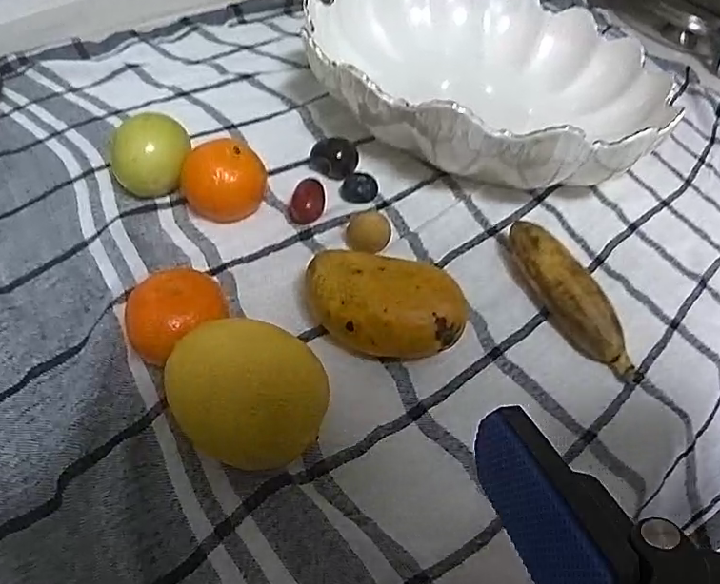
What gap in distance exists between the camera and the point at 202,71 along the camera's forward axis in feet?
1.441

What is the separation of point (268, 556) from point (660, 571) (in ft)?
0.531

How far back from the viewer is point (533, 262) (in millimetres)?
297

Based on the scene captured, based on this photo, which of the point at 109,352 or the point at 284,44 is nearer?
the point at 109,352

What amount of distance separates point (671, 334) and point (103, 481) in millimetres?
295

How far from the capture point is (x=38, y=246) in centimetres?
28.8

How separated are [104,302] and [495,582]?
0.219m

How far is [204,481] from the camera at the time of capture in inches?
8.46

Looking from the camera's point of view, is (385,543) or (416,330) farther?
(416,330)

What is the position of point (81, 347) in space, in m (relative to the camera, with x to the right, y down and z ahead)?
(-0.126, 0.027, 0.247)

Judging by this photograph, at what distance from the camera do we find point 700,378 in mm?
282

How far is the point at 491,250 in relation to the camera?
12.93 inches

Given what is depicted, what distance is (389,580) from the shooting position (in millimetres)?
198

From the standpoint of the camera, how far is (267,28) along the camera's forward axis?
20.20 inches

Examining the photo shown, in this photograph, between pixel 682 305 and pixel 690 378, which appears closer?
pixel 690 378

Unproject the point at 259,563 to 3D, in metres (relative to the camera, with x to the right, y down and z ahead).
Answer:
(-0.032, 0.100, 0.196)

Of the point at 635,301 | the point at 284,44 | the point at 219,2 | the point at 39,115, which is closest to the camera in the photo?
the point at 635,301

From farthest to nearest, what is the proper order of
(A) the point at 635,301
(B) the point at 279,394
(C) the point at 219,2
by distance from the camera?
(C) the point at 219,2 → (A) the point at 635,301 → (B) the point at 279,394

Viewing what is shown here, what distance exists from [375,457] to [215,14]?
1.491 feet

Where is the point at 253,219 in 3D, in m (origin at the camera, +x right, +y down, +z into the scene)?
(-0.059, -0.041, 0.323)

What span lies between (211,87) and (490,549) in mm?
373

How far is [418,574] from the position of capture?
201mm

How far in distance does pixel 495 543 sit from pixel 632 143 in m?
0.227
